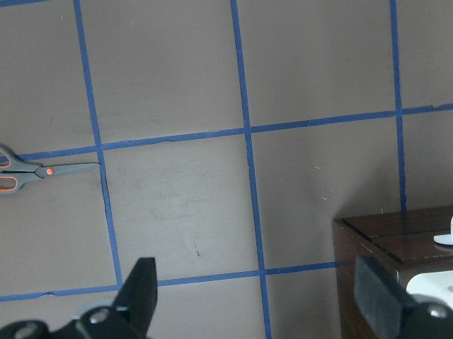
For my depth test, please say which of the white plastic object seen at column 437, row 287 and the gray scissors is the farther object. gray scissors
